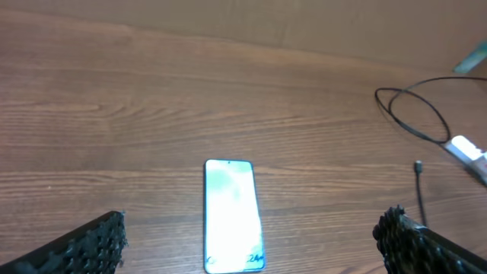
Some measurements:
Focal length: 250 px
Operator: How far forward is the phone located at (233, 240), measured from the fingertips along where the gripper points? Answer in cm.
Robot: 15.6 cm
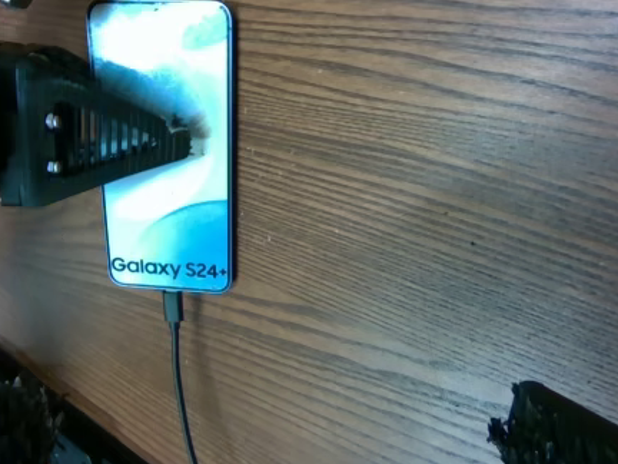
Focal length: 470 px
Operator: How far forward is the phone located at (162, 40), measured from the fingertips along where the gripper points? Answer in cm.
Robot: 18.7 cm
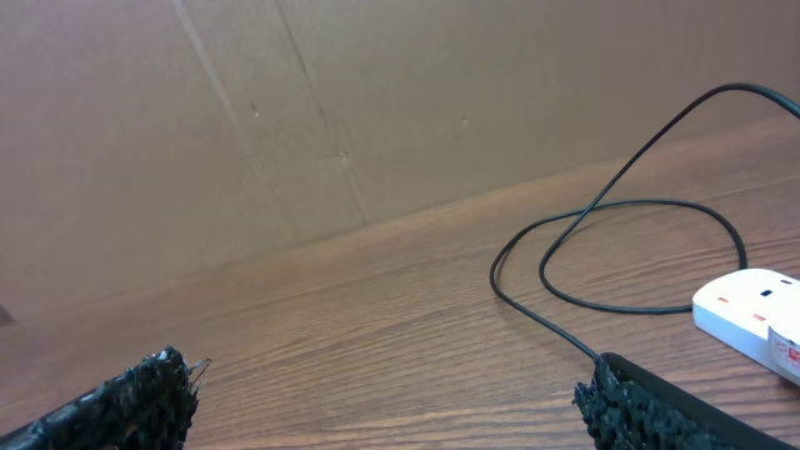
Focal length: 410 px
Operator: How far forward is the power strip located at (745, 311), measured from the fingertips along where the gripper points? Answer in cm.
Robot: 14.4 cm
